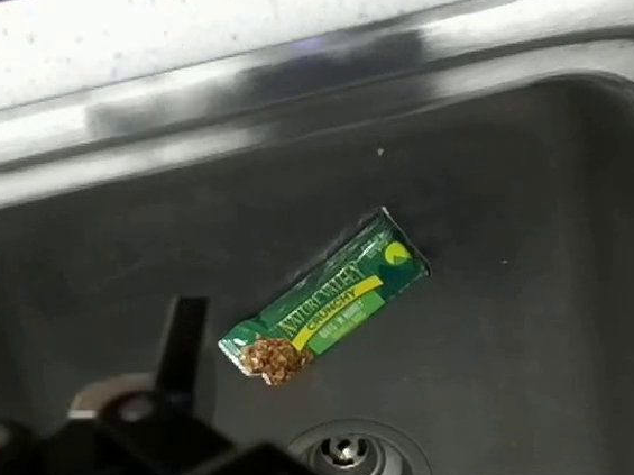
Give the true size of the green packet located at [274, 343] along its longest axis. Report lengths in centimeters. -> 13 cm
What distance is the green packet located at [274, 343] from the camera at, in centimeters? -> 49 cm
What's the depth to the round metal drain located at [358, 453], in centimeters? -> 54 cm
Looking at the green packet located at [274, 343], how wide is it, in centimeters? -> 4 cm
